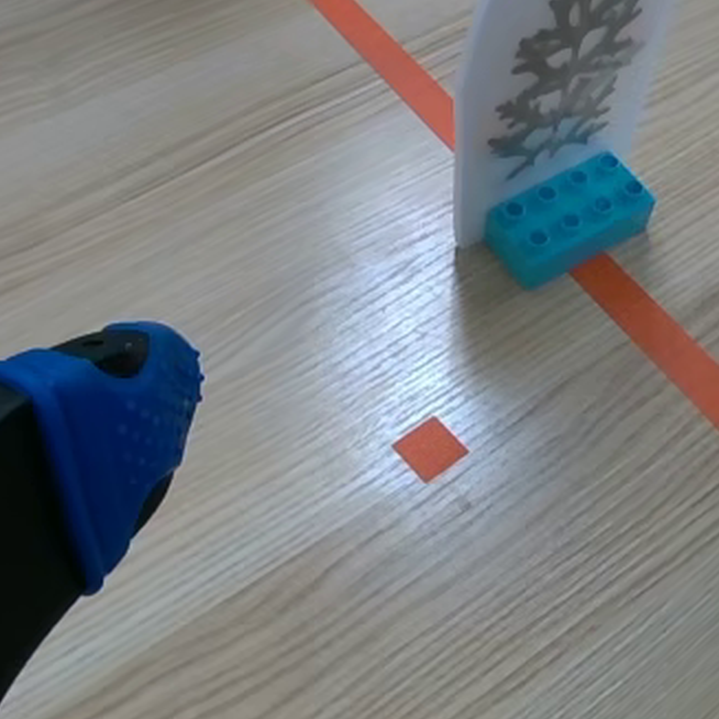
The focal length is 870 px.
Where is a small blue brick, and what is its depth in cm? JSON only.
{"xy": [583, 209], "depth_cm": 34.9}
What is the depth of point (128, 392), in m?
0.096
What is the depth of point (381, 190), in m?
0.379
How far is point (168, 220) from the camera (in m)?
0.368
